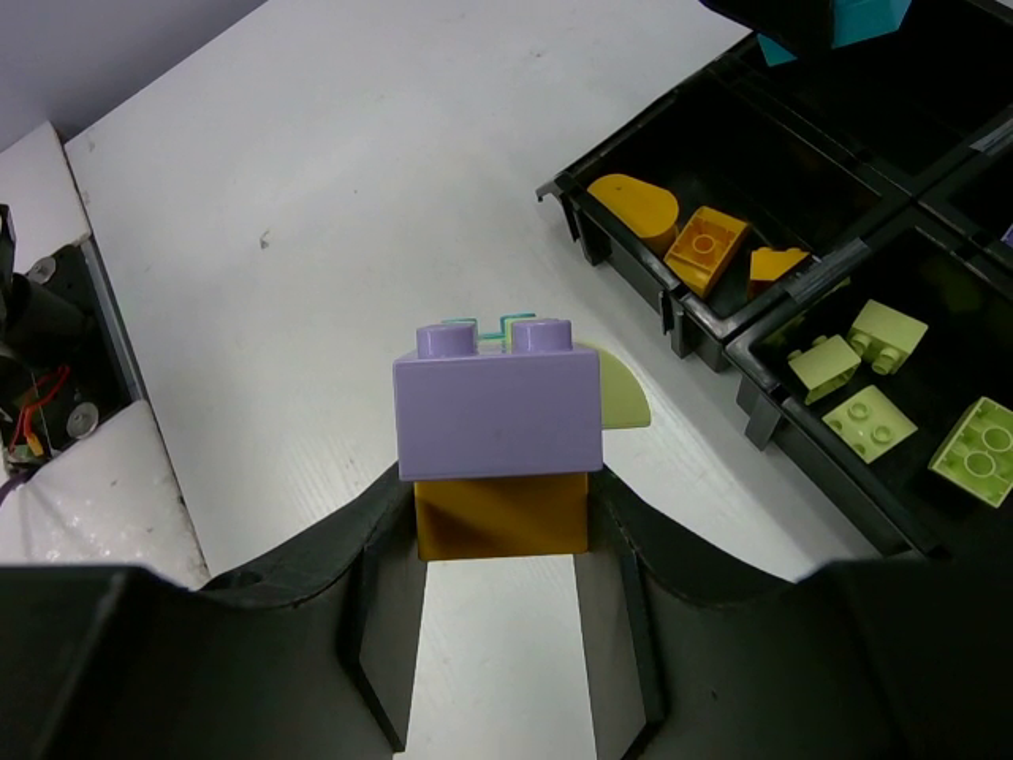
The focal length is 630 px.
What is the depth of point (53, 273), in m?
0.559
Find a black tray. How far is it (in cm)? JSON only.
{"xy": [915, 268], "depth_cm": 31.3}
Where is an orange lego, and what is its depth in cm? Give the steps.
Position in the image: (705, 246)
Opposite edges: (682, 232), (728, 263)
Apparent size = sqrt((728 - 682)**2 + (263 - 232)**2) = 55 px
Real size ~ 3.5 cm
Depth = focal length * real size / apparent size = 630 * 3.5 / 55 = 40.1 cm
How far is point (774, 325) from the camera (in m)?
0.298
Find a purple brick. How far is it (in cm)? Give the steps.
Position in the image: (494, 410)
Opposite edges: (397, 404), (599, 394)
Apparent size = sqrt((599 - 397)**2 + (404 - 394)**2) = 202 px
Real size ~ 3.2 cm
Depth = focal length * real size / apparent size = 630 * 3.2 / 202 = 10.0 cm
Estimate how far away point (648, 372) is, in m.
0.387
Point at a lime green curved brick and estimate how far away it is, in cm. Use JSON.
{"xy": [866, 420], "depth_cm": 32.4}
